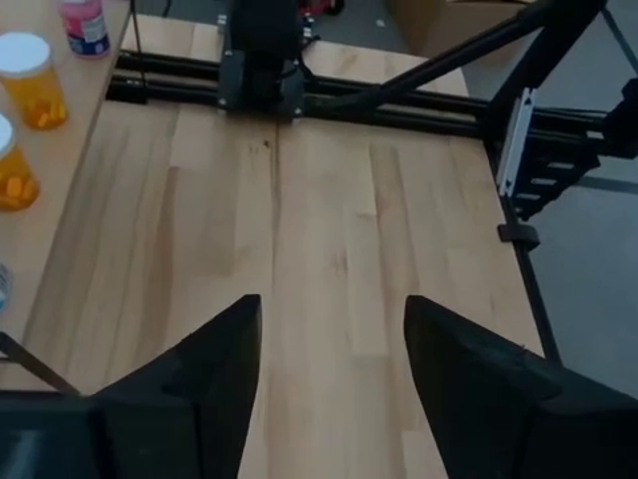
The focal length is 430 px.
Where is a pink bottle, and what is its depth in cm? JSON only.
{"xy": [92, 21], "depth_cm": 40.5}
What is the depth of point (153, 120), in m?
0.60
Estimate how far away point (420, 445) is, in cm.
44.6
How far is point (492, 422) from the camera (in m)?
0.07
